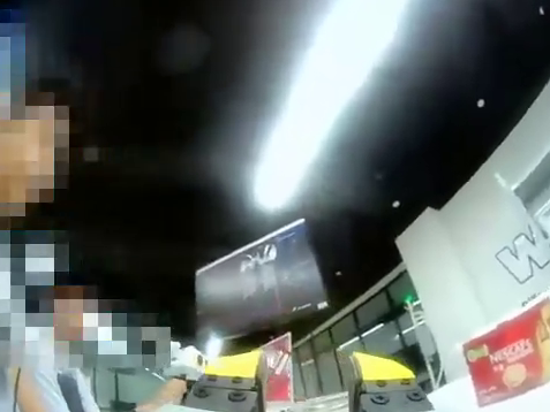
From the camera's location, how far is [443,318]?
2.03 metres

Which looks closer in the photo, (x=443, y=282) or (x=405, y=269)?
(x=443, y=282)

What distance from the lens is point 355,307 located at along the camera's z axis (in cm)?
433.4

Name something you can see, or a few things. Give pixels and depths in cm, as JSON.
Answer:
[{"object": "ceiling light", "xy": [330, 69], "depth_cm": 143.7}]

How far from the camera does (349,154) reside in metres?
2.16

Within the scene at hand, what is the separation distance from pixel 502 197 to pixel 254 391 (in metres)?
3.01

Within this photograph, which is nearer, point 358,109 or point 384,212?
point 358,109

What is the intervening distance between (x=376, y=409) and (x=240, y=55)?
1.88 m

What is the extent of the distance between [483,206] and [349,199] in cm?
162.1

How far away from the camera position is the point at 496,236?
1.81 metres

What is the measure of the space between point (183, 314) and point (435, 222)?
162.83 inches

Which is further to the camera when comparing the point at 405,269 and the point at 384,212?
the point at 405,269

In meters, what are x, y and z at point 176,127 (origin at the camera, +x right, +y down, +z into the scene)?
(-0.817, -0.667, 1.840)

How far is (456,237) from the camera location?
2.33m

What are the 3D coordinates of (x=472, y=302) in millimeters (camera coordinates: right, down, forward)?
(2014, 935, 1757)

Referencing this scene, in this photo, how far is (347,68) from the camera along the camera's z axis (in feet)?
4.66

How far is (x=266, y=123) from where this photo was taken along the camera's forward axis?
6.279ft

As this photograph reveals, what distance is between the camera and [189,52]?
4.716 feet
